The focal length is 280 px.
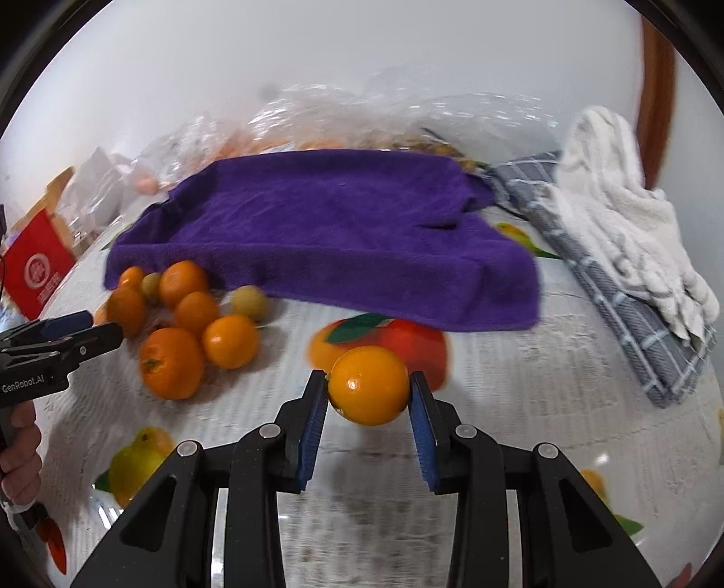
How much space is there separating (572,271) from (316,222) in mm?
240

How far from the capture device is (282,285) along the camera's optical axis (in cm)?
18.2

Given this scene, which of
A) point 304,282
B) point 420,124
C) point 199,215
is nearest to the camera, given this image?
point 304,282

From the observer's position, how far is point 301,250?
0.165 meters

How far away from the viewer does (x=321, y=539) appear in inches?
3.60

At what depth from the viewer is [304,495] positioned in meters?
0.106

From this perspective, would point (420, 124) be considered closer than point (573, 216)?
No

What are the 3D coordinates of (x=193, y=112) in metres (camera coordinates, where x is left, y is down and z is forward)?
(0.345, -0.388, 0.368)

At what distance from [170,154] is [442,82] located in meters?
0.438

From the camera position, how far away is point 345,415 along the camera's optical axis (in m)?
0.102

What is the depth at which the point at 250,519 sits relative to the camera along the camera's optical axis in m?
0.042

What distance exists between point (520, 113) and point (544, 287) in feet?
0.718

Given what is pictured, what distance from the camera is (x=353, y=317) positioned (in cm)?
17.6

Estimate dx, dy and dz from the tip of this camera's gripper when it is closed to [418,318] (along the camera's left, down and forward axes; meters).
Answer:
(-0.030, -0.030, 0.040)

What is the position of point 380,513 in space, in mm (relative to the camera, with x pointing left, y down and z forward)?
(-6, 93, 101)

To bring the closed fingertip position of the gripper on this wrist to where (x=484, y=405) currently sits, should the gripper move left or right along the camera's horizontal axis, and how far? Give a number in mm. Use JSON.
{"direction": "right", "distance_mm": 62}

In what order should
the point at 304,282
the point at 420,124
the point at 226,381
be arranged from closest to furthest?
1. the point at 226,381
2. the point at 304,282
3. the point at 420,124

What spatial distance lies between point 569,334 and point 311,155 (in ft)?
1.086

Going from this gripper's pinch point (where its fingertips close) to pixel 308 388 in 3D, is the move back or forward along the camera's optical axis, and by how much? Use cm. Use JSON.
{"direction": "back", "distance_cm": 3.1}

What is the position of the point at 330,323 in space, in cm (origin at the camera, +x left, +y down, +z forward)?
(2.3, 1.0, 17.4)

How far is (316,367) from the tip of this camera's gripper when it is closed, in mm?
39

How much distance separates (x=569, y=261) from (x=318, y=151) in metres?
0.303

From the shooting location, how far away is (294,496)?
106 millimetres

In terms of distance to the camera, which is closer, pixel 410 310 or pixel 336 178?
pixel 410 310

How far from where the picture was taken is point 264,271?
17.7 centimetres

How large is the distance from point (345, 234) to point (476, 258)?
0.116 m
